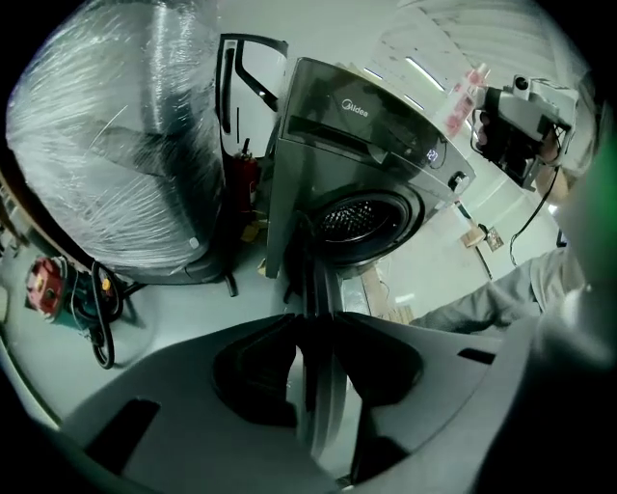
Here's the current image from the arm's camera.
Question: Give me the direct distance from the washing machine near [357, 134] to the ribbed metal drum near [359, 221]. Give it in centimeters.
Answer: 44.3 cm

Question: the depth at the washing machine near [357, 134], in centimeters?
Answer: 21.1 cm

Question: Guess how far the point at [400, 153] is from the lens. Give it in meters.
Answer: 0.236 m

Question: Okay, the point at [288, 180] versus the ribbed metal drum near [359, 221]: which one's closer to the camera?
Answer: the point at [288, 180]

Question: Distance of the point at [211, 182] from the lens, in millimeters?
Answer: 476 mm

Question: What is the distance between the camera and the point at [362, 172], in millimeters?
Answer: 277 mm

